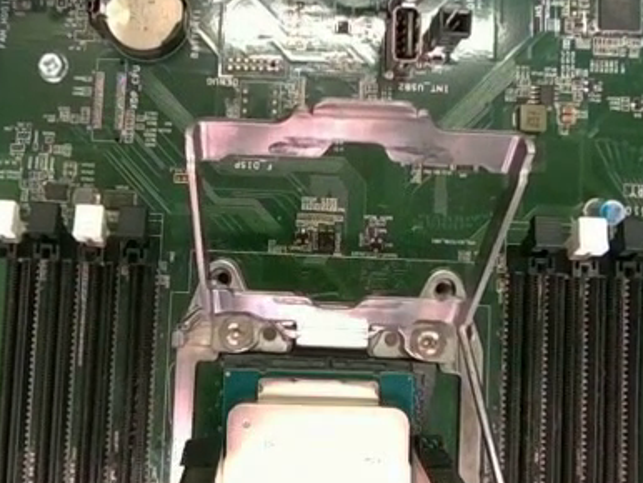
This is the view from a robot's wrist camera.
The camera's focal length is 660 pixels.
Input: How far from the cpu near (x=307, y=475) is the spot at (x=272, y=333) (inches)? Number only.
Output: 1.3
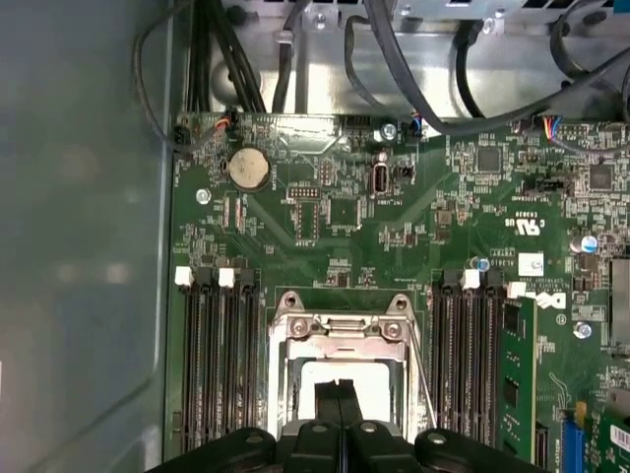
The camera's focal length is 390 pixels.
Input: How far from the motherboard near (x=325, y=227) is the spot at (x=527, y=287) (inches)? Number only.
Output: 4.2
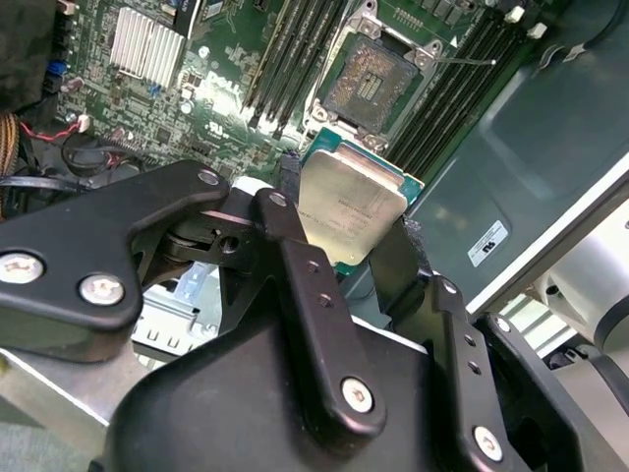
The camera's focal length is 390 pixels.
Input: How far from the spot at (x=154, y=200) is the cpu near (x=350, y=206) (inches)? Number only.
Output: 3.1
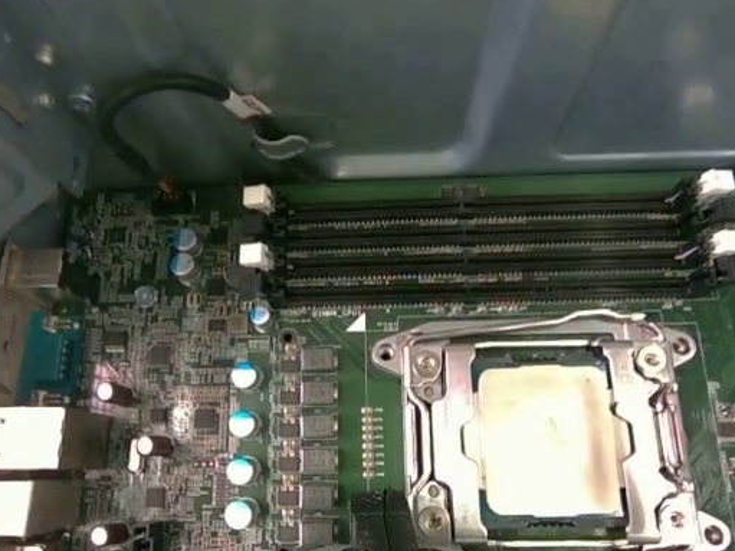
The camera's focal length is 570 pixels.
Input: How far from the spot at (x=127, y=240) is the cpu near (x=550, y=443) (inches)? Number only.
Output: 6.1
